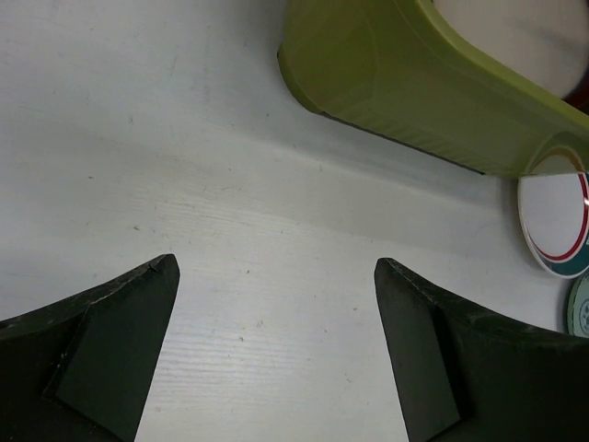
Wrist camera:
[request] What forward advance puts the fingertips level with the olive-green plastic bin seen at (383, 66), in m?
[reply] 0.140 m.
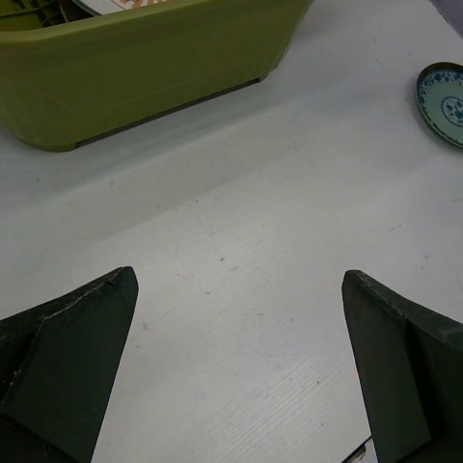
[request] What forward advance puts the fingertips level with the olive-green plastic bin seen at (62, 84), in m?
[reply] 0.189 m.
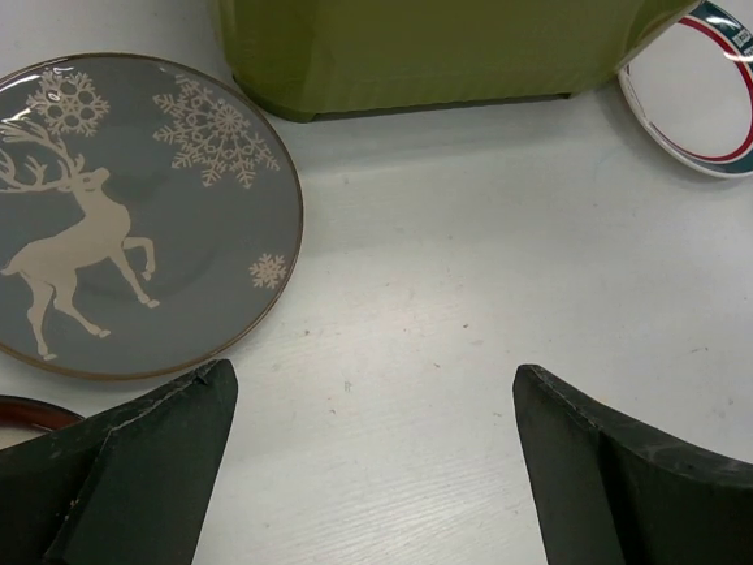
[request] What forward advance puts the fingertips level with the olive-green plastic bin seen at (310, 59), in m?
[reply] 0.224 m.
